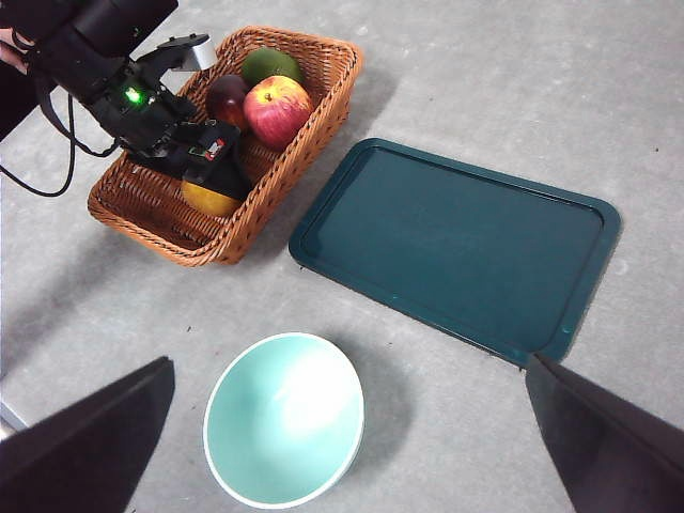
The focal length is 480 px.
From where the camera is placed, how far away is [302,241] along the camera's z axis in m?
0.480

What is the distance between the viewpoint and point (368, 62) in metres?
0.589

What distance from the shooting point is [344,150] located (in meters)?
0.529

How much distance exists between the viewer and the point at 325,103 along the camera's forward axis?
0.476m

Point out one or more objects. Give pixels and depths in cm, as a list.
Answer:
- dark purple-red fruit [227,99]: 52.2 cm
- green fruit [270,65]: 53.7 cm
- red apple [278,108]: 48.1 cm
- flat dark green tray [461,246]: 43.1 cm

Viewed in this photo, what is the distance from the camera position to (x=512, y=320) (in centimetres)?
38.6

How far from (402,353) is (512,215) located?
0.521 ft

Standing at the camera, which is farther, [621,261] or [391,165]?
[391,165]

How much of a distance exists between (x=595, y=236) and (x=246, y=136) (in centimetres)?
38.3

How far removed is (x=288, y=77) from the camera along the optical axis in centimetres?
53.7

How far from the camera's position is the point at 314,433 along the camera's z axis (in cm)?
38.7

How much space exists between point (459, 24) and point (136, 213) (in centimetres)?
43.7

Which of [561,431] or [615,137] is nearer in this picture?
[561,431]

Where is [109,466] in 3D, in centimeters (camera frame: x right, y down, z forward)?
(-4.7, 4.2, 9.5)

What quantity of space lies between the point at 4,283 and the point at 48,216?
0.309 feet

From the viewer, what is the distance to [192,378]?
0.439 meters

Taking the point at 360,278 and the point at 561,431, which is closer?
the point at 561,431

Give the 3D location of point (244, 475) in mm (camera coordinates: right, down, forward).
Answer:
(-77, 159, 350)
